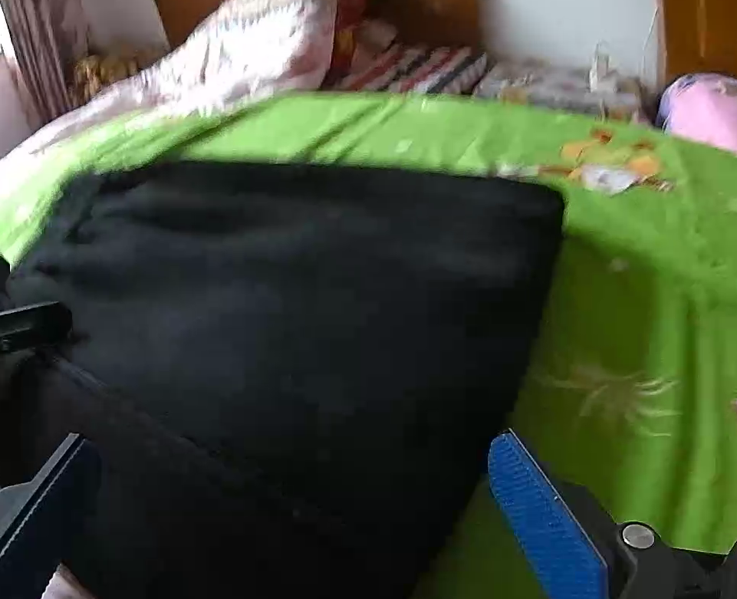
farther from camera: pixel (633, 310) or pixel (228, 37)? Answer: pixel (228, 37)
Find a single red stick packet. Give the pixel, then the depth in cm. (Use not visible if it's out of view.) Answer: not visible
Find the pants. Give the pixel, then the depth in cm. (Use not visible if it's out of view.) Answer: (293, 335), 17.5 centimeters
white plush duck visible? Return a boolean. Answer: false
